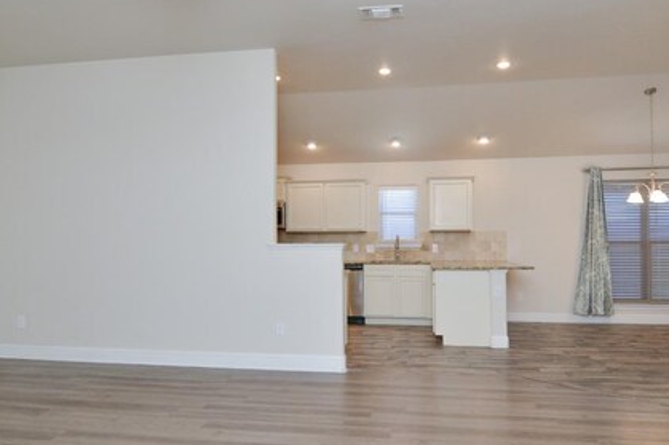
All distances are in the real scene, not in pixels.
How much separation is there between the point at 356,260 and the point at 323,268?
9.65 ft

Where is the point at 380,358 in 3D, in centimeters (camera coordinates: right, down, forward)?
(48, 139, 443)

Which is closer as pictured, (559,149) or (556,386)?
(556,386)

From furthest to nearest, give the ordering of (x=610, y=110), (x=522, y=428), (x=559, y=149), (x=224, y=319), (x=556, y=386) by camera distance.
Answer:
(x=559, y=149) → (x=610, y=110) → (x=224, y=319) → (x=556, y=386) → (x=522, y=428)

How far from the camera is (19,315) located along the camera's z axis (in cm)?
439

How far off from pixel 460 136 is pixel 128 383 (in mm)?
5021

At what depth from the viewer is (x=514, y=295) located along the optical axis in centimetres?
670

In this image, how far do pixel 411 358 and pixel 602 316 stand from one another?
12.1 ft

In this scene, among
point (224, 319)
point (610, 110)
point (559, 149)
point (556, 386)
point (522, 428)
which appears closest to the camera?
point (522, 428)

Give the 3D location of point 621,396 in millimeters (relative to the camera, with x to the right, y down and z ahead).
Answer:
(2133, 1295, 3174)

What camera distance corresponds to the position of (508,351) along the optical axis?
4.63 m

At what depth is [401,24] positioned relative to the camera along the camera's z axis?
11.9ft

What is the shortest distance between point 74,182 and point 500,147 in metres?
5.46

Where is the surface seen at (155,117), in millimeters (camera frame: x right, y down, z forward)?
(-1683, -983, 4261)

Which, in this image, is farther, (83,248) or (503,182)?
(503,182)

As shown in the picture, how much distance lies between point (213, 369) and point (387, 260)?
3470 millimetres

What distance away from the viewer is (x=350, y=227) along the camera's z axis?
7.02m

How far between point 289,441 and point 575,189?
5967 mm

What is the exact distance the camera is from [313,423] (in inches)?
107

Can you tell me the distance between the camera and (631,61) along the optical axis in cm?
434

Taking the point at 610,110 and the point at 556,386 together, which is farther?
the point at 610,110

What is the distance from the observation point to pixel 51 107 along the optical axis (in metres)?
4.45

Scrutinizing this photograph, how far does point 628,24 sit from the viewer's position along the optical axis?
3608mm
